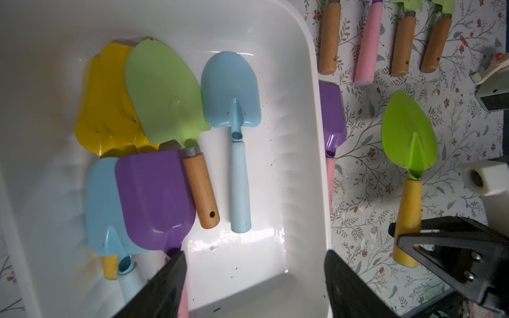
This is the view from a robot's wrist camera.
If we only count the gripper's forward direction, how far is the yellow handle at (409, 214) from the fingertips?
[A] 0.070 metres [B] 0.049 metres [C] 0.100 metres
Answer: [C]
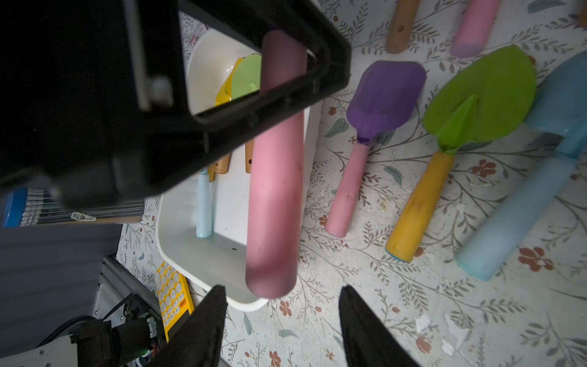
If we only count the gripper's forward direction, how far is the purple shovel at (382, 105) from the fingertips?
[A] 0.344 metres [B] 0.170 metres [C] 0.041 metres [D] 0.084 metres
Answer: [B]
